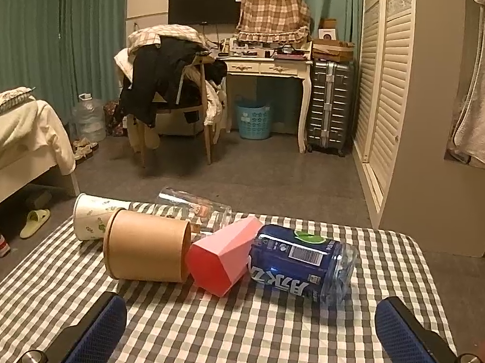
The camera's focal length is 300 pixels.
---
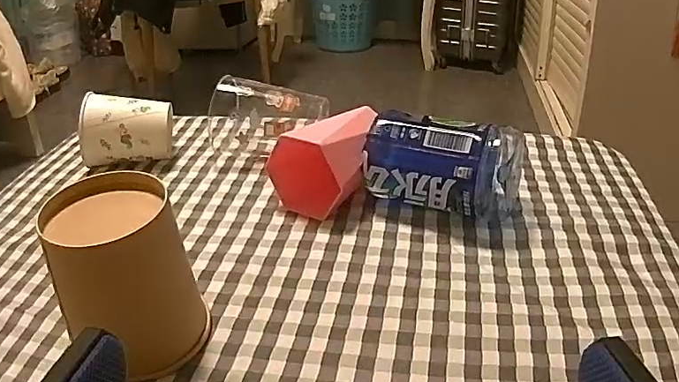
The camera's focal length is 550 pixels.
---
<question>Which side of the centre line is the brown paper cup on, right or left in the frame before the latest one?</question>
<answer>left</answer>
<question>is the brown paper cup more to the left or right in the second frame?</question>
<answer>left</answer>
